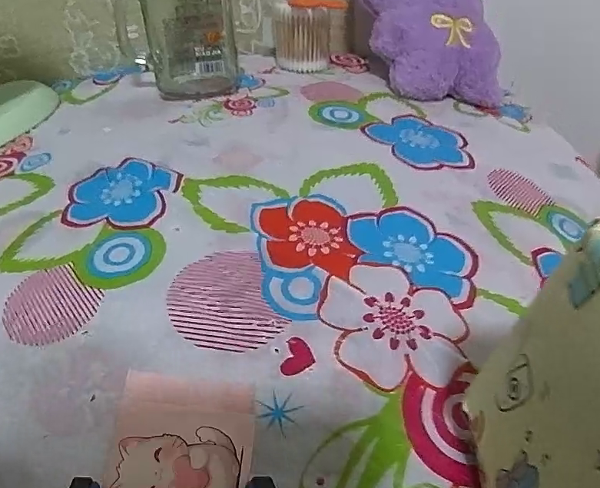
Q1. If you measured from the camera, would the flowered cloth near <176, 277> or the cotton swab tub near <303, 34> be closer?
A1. the flowered cloth

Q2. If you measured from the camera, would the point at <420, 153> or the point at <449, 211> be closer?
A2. the point at <449, 211>

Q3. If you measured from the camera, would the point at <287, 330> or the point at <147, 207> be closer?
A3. the point at <287, 330>

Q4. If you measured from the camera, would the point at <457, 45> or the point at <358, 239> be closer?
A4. the point at <358, 239>

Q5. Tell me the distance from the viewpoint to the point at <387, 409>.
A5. 0.170 m

